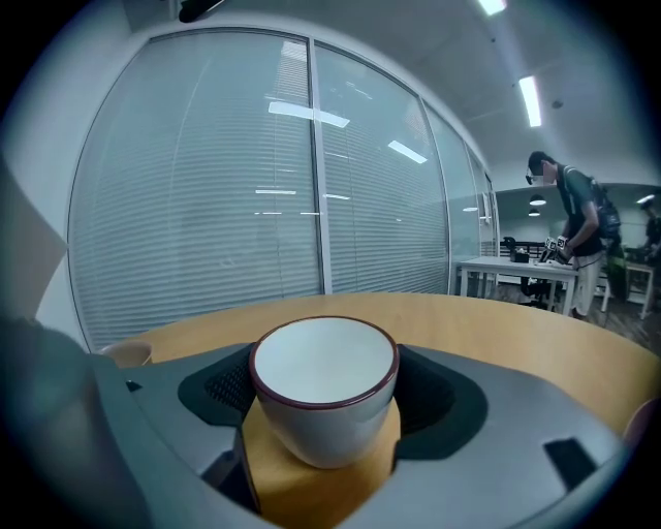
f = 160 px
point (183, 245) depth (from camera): 39.9 cm
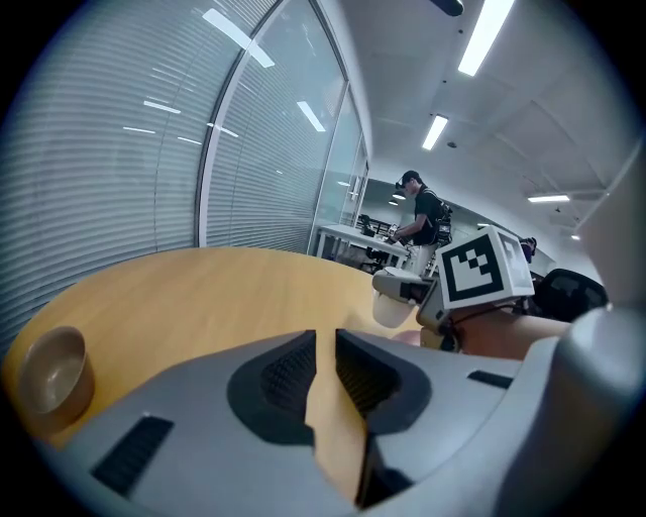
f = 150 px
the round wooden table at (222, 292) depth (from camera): 28.3 cm
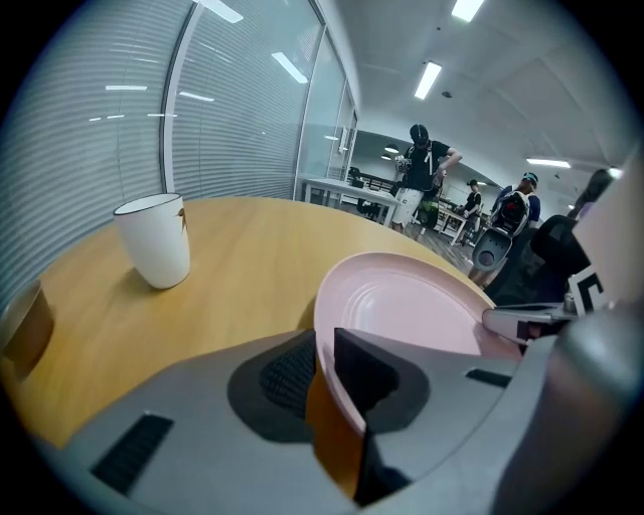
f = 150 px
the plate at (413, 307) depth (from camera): 16.3 cm
